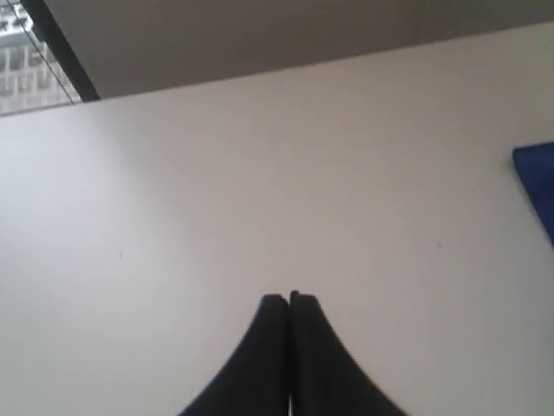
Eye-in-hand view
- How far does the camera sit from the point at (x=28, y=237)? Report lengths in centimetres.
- 63.6 cm
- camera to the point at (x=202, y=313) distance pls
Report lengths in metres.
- 0.532 m
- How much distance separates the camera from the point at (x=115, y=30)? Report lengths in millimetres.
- 772 mm
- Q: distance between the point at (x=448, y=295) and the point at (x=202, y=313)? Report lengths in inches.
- 9.9 in
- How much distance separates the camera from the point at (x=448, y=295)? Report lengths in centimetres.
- 49.5 cm
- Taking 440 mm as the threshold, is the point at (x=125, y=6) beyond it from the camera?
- yes
